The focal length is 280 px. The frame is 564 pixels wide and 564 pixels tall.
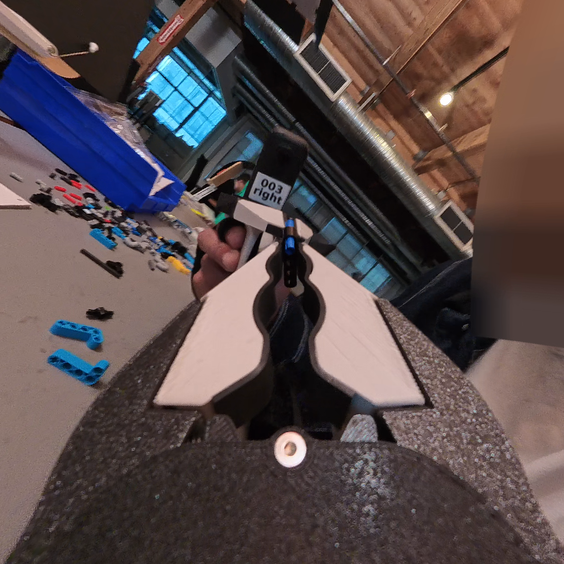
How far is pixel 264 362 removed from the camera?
0.242ft

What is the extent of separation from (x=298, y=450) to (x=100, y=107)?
749 millimetres

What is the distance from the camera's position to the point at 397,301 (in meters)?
0.426

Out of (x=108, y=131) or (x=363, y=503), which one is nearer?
(x=363, y=503)

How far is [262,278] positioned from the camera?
0.105 m

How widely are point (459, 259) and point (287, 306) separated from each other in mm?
4496

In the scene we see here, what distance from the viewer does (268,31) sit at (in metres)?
3.158

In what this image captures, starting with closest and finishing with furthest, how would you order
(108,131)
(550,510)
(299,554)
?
(299,554)
(550,510)
(108,131)

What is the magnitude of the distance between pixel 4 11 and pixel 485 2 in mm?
3354

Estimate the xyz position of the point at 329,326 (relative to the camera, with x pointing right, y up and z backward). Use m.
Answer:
(0.015, -0.013, -0.084)

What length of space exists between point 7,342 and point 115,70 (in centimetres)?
51.5

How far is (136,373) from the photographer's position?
0.072m

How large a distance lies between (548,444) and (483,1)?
11.176 ft

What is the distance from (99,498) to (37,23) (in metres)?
0.536

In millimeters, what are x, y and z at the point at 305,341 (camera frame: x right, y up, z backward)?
(33, -80, -376)

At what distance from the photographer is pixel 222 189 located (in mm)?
2941

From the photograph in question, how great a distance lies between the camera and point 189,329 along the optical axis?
85 mm

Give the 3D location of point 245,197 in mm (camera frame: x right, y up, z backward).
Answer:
(-40, 93, -299)

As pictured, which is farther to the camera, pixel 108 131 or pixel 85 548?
pixel 108 131

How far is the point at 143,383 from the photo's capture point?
7.0 cm

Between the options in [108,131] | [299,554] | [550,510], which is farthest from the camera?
[108,131]

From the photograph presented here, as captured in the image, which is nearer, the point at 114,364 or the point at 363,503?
the point at 363,503

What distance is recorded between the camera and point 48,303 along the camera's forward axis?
22.1 centimetres
